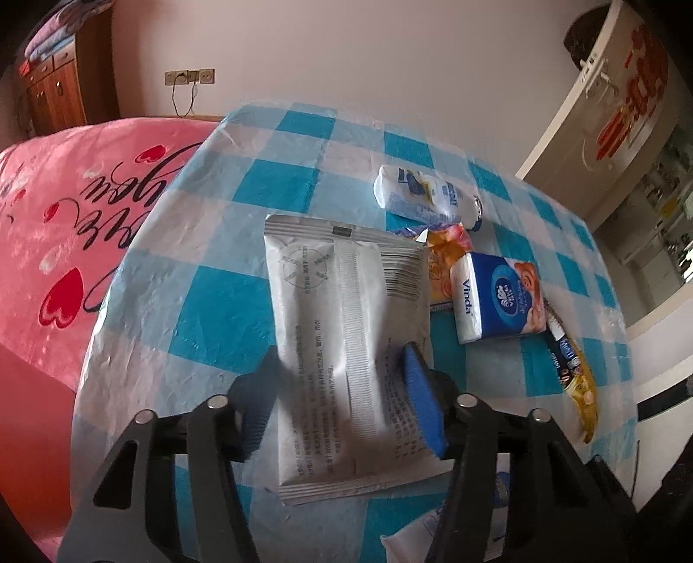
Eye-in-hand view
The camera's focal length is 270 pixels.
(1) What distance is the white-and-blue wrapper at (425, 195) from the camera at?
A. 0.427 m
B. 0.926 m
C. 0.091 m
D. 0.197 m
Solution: D
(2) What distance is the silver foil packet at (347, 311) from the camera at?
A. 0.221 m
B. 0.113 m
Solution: B
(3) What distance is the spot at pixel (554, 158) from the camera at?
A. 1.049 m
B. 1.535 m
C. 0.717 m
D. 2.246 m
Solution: C
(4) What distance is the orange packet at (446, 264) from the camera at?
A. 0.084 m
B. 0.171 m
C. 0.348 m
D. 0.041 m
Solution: B
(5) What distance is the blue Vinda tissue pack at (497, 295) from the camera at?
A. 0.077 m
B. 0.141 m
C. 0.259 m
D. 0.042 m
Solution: B
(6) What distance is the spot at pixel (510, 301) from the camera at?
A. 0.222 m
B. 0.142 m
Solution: B
